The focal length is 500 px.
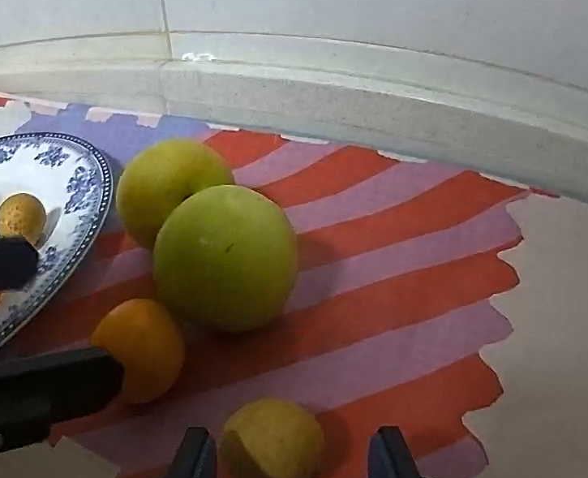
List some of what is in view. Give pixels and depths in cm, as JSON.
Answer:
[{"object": "mat", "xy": [364, 268], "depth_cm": 19.9}, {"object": "yellow fruit", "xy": [272, 446], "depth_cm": 12.1}]

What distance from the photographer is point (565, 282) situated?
18.6cm

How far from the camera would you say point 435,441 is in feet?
0.459

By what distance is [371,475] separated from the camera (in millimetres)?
109

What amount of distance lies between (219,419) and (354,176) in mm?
137

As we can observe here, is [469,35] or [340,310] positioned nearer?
[340,310]

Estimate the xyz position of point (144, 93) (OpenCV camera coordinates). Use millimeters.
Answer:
(-92, -93, 295)

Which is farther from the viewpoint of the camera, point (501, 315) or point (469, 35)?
point (469, 35)

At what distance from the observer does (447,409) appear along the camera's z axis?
0.148m

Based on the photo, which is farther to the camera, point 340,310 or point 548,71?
point 548,71

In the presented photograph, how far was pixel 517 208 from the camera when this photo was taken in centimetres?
21.5

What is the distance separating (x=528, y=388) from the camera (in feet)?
0.496

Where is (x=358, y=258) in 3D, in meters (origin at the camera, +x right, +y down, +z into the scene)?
(0.026, 0.008, 0.203)

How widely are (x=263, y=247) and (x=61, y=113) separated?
0.243 m

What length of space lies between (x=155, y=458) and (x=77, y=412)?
0.041 meters

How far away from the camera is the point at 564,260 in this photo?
0.194 meters

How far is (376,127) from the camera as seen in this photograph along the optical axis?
0.245 meters

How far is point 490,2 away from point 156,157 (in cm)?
16.1
